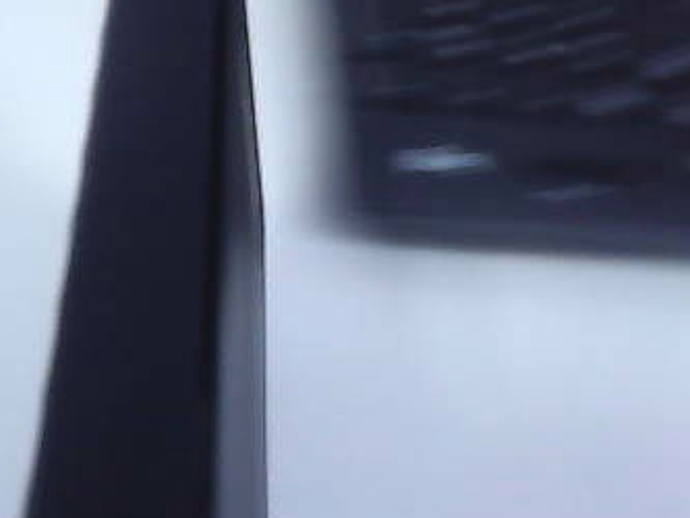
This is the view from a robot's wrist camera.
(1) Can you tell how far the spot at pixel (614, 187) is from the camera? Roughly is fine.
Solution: Roughly 23 cm.
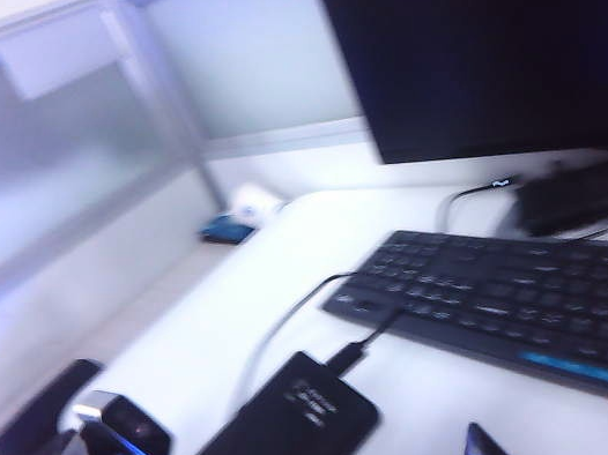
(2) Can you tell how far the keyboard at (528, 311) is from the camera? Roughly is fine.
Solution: Roughly 39 cm.
